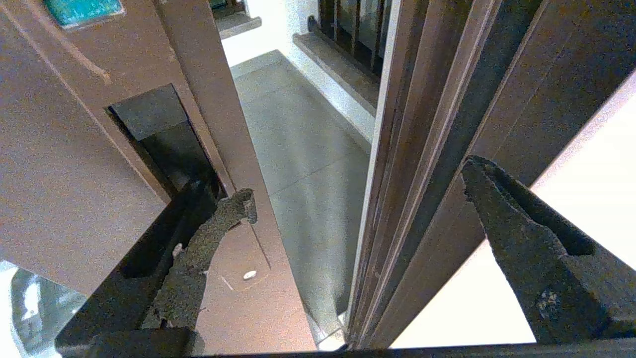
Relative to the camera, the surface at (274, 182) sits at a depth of 56.4 inches.
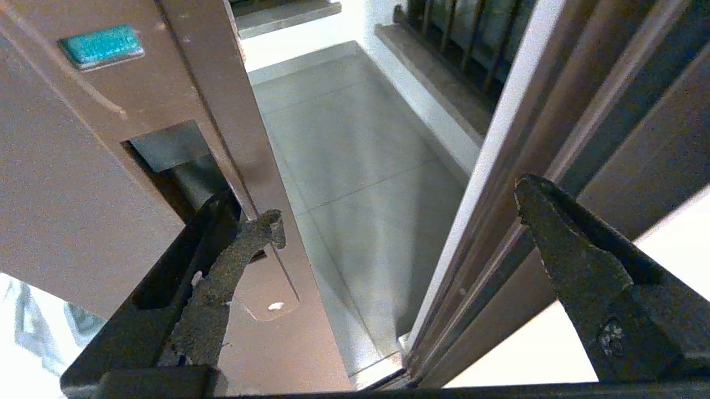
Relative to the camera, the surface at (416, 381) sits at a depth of 41.5 inches.
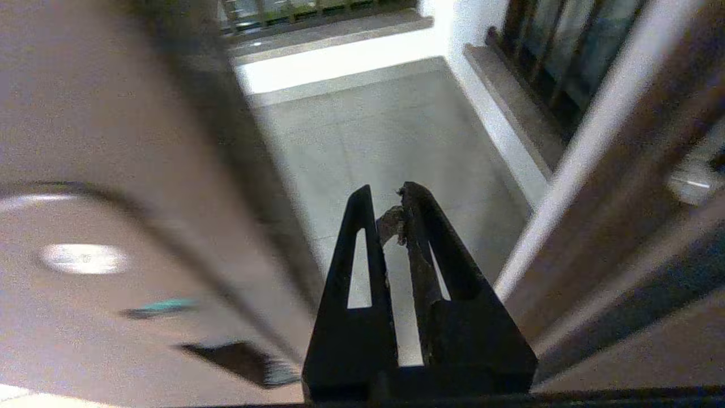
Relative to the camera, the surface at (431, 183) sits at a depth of 59.4 inches.
